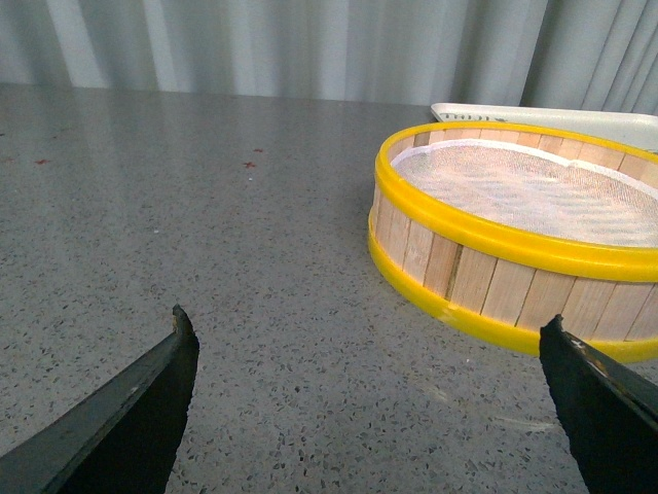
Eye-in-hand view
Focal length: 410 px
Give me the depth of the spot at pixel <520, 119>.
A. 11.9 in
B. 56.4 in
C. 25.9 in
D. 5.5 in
C. 25.9 in
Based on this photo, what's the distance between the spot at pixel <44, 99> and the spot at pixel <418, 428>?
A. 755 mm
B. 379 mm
A. 755 mm
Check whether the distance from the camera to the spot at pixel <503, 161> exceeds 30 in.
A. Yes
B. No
B. No
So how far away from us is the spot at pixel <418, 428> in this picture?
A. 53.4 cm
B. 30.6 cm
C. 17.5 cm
C. 17.5 cm
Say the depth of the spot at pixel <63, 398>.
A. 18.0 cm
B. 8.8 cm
A. 18.0 cm
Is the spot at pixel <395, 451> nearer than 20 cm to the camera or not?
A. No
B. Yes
B. Yes
